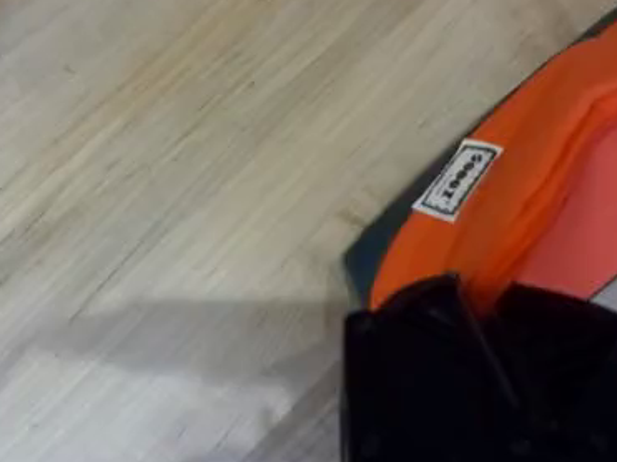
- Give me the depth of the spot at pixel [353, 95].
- Somewhere near 0.286 meters.
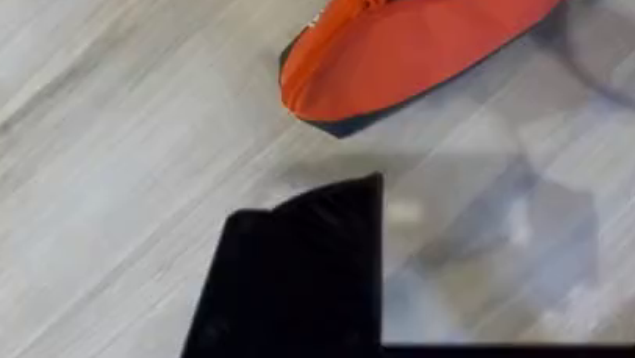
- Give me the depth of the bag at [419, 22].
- Somewhere near 0.329 meters.
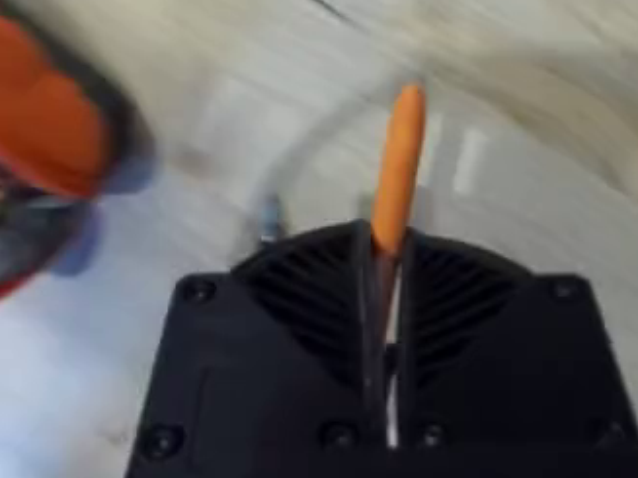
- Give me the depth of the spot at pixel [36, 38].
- Somewhere near 0.299 meters.
